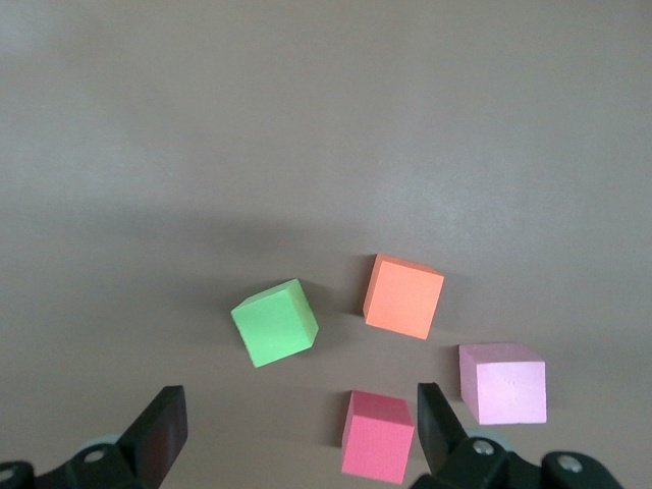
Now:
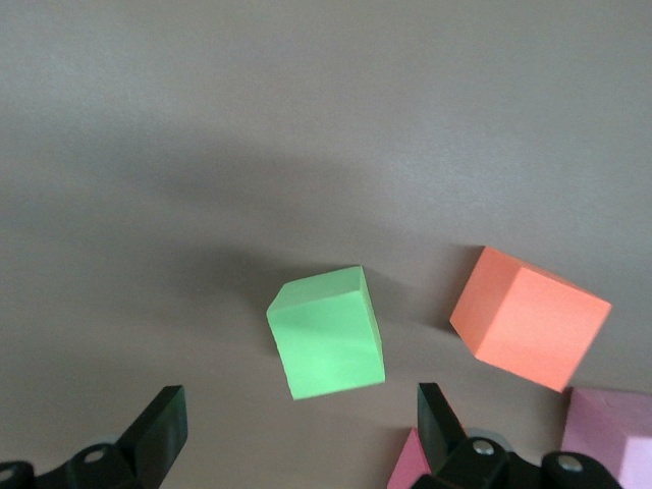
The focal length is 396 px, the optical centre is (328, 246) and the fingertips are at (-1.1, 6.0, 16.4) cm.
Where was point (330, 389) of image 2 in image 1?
[278, 357]
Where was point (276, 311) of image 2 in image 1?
[236, 310]
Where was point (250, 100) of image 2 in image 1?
[211, 181]
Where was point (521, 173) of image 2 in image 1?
[390, 203]
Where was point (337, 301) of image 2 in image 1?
[272, 297]
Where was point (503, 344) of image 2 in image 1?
[382, 312]
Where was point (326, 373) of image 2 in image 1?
[274, 347]
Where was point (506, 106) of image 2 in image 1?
[373, 163]
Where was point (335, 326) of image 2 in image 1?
[275, 315]
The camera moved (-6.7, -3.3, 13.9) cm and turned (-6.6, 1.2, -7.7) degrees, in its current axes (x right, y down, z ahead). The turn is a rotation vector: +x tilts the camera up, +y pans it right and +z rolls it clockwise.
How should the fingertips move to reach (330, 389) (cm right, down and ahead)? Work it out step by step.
Match in image 1: (278, 357)
Lens distortion: small
Corrected for the turn = (278, 357) rotated by (6.6, -1.2, 7.7) degrees = (260, 302)
Shift in y = 302 − 389 = -87 px
Pixels from centre = 302 − 246 = 56 px
Depth = (focal length × move down − pixels from centre × move ahead) / shift = (396 × (-3.3) − 56 × 13.9) / (-87) = (-1306.8 − 778.4) / (-87) = -2085.2 / (-87) = 24.0 cm
Right of the camera = (x − centre x) × depth / focal length = (330 − 328) × 24.0 / 396 = 0.1 cm
Down from the camera = (y − centre y) × depth / focal length = (389 − 246) × 24.0 / 396 = 8.7 cm
From the fingertips = (right, down, depth) − fingertips = (0.1, 8.7, 24.0) − (-1.1, 6.0, 16.4) = (1.2, 2.7, 7.6) cm
Between the fingers? no
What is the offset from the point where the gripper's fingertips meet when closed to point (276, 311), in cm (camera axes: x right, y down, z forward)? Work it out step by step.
Match in image 1: (236, 310)
Lens distortion: small
Corrected for the turn = (236, 310) rotated by (6.6, -1.2, 7.7) degrees = (224, 251)
Shift in y = 251 − 311 = -60 px
Pixels from centre = 251 − 246 = 5 px
Depth = (focal length × move down − pixels from centre × move ahead) / shift = (396 × (-3.3) − 5 × 13.9) / (-60) = (-1306.8 − 69.5) / (-60) = -1376.3 / (-60) = 22.9 cm
Right of the camera = (x − centre x) × depth / focal length = (276 − 328) × 22.9 / 396 = -3.0 cm
Down from the camera = (y − centre y) × depth / focal length = (311 − 246) × 22.9 / 396 = 3.8 cm
From the fingertips = (right, down, depth) − fingertips = (-3.0, 3.8, 22.9) − (-1.1, 6.0, 16.4) = (-1.9, -2.2, 6.5) cm
Between the fingers? no
